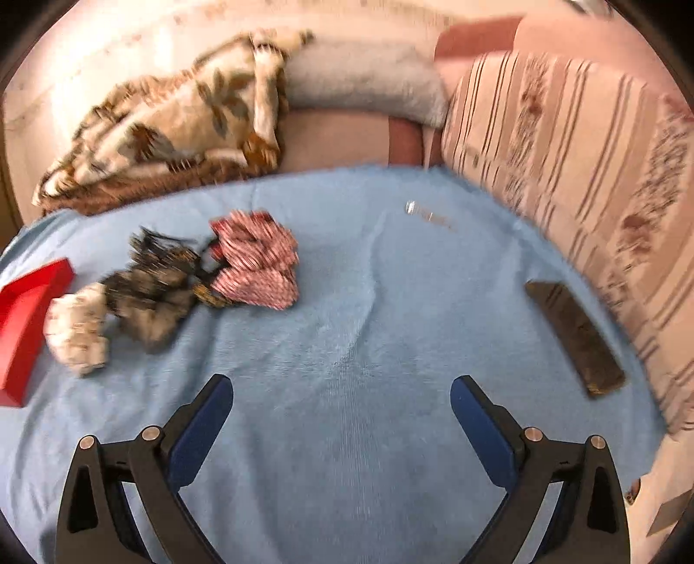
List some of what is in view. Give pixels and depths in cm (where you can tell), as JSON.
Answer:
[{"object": "striped cushion", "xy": [564, 152]}, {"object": "blue cloth", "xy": [369, 304], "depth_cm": 23.5}, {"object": "dark phone", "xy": [573, 339]}]

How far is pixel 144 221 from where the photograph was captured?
361mm

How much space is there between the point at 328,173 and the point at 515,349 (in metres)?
0.49

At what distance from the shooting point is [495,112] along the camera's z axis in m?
0.35

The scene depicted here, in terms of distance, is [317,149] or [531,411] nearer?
[531,411]

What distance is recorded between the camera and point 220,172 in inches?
18.82

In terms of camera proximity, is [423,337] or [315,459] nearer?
[315,459]

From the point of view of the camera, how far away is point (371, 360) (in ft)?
0.63

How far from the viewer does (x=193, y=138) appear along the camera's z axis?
406mm

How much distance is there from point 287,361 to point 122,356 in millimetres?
157

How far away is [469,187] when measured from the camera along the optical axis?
1.606ft

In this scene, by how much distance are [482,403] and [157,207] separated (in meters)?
0.57

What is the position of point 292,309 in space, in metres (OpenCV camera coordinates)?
(-0.044, 0.009, 0.228)

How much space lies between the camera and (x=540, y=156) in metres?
0.28

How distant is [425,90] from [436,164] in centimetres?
20.2

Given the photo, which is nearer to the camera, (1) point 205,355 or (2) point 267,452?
(2) point 267,452

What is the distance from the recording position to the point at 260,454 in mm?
135

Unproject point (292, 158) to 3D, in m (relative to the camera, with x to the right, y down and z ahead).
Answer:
(-0.110, -0.314, 0.523)
